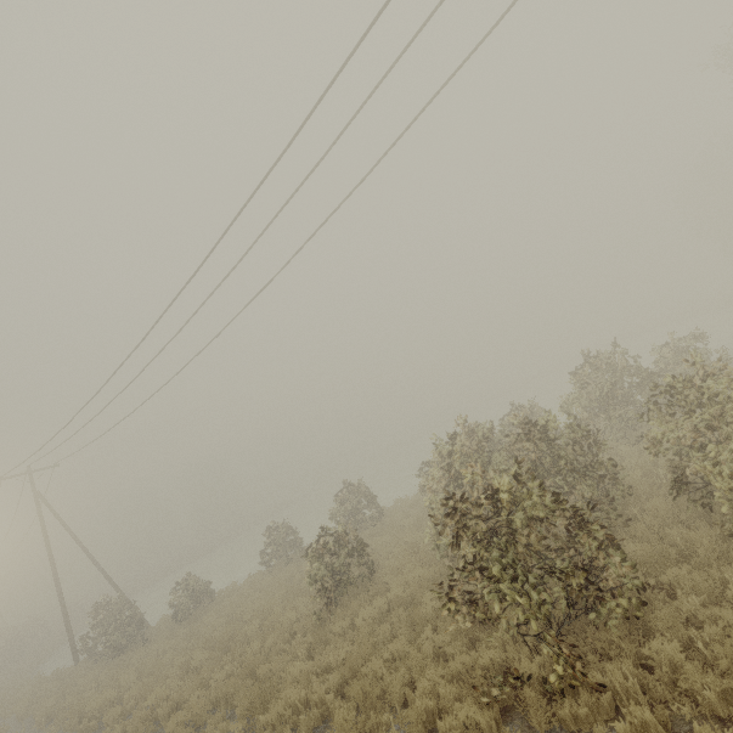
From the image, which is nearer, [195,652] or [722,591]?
[722,591]

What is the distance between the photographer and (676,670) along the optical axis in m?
5.10

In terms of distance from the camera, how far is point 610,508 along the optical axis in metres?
8.39

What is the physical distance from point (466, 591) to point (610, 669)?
2.14 m

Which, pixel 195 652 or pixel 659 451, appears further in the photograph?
pixel 195 652

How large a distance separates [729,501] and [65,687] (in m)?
26.1

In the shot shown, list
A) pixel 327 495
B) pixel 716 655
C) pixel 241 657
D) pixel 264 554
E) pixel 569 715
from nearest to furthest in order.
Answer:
pixel 716 655
pixel 569 715
pixel 241 657
pixel 264 554
pixel 327 495

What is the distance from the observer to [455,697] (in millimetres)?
6449

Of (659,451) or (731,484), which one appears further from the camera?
(659,451)

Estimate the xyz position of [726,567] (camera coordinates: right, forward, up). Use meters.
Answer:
(5.63, 6.00, -3.15)

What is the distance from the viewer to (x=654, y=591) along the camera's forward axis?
21.2 ft

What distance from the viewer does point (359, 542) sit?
13033 mm

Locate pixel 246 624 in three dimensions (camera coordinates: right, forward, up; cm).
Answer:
(-469, 1517, -1009)

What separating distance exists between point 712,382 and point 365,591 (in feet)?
35.7

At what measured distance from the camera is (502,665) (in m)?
6.82

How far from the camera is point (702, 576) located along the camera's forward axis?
626 centimetres

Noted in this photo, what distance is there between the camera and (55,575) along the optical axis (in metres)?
23.4

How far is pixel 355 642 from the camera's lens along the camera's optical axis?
9.10 metres

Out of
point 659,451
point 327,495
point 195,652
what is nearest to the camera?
point 659,451

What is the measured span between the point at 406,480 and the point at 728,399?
28861 mm
